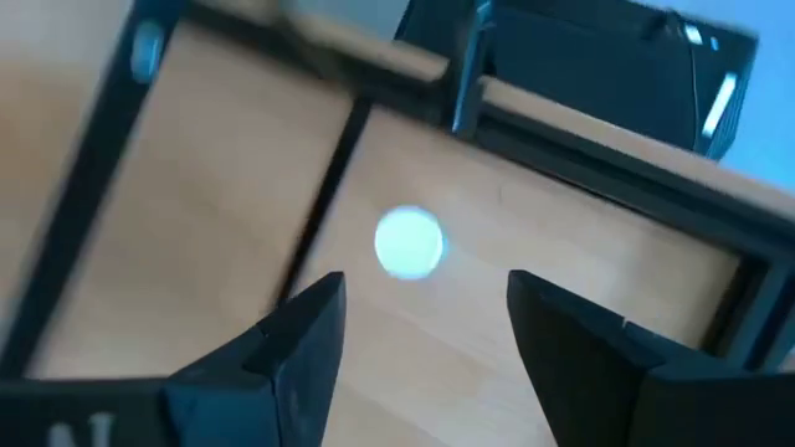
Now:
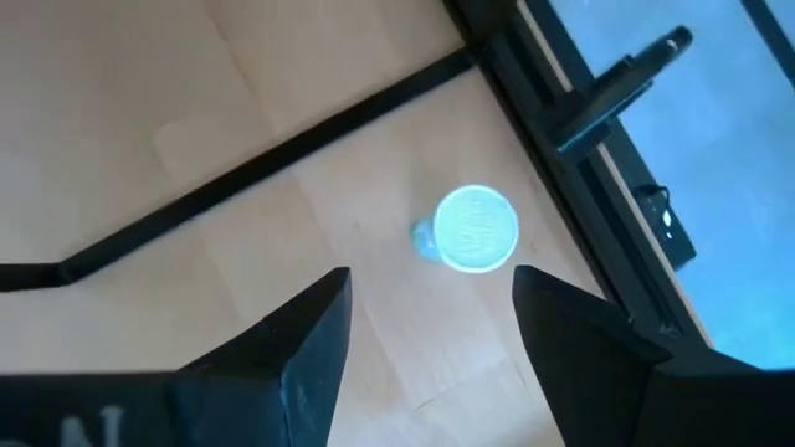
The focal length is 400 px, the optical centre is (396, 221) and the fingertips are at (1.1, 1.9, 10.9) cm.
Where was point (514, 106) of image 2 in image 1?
[415, 115]
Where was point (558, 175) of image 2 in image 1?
[478, 141]
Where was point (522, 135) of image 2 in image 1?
[437, 126]
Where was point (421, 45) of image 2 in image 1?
[329, 118]
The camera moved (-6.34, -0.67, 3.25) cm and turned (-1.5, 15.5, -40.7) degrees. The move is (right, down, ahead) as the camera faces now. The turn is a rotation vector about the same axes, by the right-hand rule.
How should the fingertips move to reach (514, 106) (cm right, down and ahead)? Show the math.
Match in image 1: (415, 115)
Lens distortion: small
With the camera's turn undone = (415, 115) rotated by (1.5, -15.5, 40.7) degrees = (384, 106)
Parallax in x = 384 - 514 = -130 px
Pixels from centre = 384 - 396 = -12 px
Depth = (focal length × move right - pixels from centre × move ahead) / parallax = (400 × (-6.34) - (-12) × 3.25) / (-130) = (-2536 - (-39)) / (-130) = -2497 / (-130) = 19.2 cm
Right of the camera = (x - centre x) × depth / focal length = (514 - 396) × 19.2 / 400 = 5.7 cm
Down from the camera = (y - centre y) × depth / focal length = (106 - 221) × 19.2 / 400 = -5.5 cm
From the fingertips = (right, down, depth) - fingertips = (5.7, -5.5, 19.2) - (1.1, 1.9, 10.9) = (4.6, -7.4, 8.3) cm
Between the fingers? no
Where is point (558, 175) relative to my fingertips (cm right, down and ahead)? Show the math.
Match in image 1: (478, 141)
Lens distortion: small
With the camera's turn undone = (478, 141) rotated by (1.5, -15.5, 40.7) degrees = (412, 168)
Parallax in x = 412 - 558 = -146 px
Pixels from centre = 412 - 396 = 16 px
Depth = (focal length × move right - pixels from centre × move ahead) / parallax = (400 × (-6.34) - 16 × 3.25) / (-146) = (-2536 - 52) / (-146) = -2588 / (-146) = 17.7 cm
Right of the camera = (x - centre x) × depth / focal length = (558 - 396) × 17.7 / 400 = 7.2 cm
Down from the camera = (y - centre y) × depth / focal length = (175 - 221) × 17.7 / 400 = -2.0 cm
From the fingertips = (right, down, depth) - fingertips = (7.2, -2.0, 17.7) - (1.1, 1.9, 10.9) = (6.1, -3.9, 6.8) cm
Between the fingers? no
